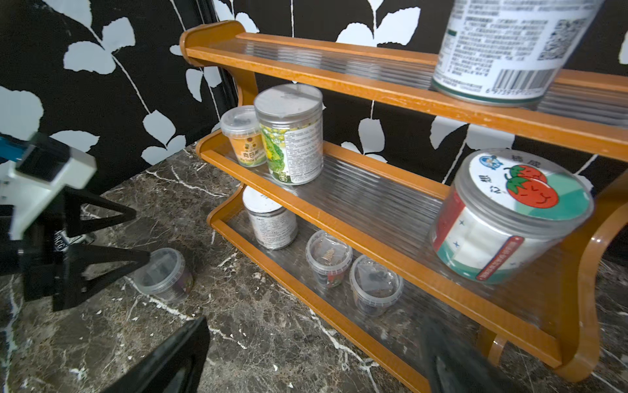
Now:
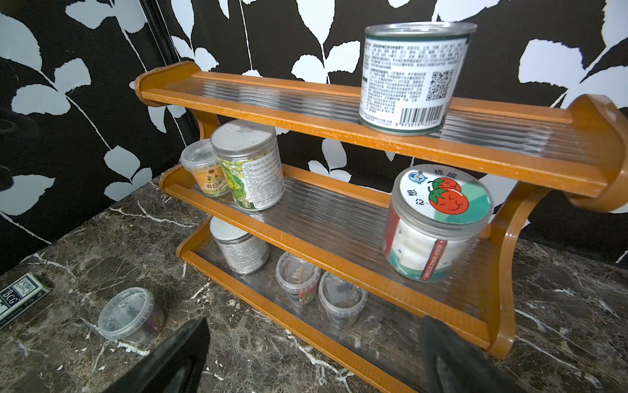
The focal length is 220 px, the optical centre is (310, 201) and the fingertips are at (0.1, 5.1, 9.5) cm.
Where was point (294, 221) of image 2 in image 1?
[333, 200]
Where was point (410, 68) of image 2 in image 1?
[527, 14]
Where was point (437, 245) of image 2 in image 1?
[509, 242]
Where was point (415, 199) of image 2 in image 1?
[489, 186]
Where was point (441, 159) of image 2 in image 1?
[546, 135]
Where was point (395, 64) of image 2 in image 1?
[506, 8]
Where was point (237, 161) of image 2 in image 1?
[280, 129]
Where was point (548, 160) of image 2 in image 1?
out of view
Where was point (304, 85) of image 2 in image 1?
[363, 50]
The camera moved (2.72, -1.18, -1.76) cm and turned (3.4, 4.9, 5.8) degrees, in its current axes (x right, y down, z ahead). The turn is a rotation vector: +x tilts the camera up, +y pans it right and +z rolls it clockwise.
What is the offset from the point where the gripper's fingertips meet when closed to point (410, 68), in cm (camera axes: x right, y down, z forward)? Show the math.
Match in image 1: (527, 14)
Lens distortion: small
Without the rotation = (527, 14) rotated by (-3.4, -4.9, -5.8) degrees = (467, 30)
Disparity in x = 467 - 410 = 57 px
Pixels from centre = 467 - 310 = 157 px
Depth = (focal length · move right - pixels from centre · move ahead) / disparity = (220 · 2.72 - 157 · (-1.76)) / 57 = (598.4 - (-276.32)) / 57 = 874.72 / 57 = 15.3 cm
Right of the camera ≈ 6.9 cm
Down from the camera ≈ -8.7 cm
From the fingertips = (right, down, depth) - fingertips = (6.9, -8.7, 15.3) - (0.1, 5.1, 9.5) = (6.8, -13.8, 5.8) cm
If I closed now, would that point be between the fingertips? no
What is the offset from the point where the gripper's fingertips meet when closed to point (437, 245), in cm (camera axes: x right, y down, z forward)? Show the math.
Match in image 1: (509, 242)
Lens distortion: small
Without the rotation = (509, 242) rotated by (-3.4, -4.9, -5.8) degrees = (482, 234)
Disparity in x = 482 - 437 = 45 px
Pixels from centre = 482 - 310 = 172 px
Depth = (focal length · move right - pixels from centre · move ahead) / disparity = (220 · 2.72 - 172 · (-1.76)) / 45 = (598.4 - (-302.72)) / 45 = 901.12 / 45 = 20.0 cm
Right of the camera ≈ 11.5 cm
Down from the camera ≈ 3.7 cm
From the fingertips = (right, down, depth) - fingertips = (11.5, 3.7, 20.0) - (0.1, 5.1, 9.5) = (11.4, -1.4, 10.5) cm
If I closed now, would that point be between the fingertips? no
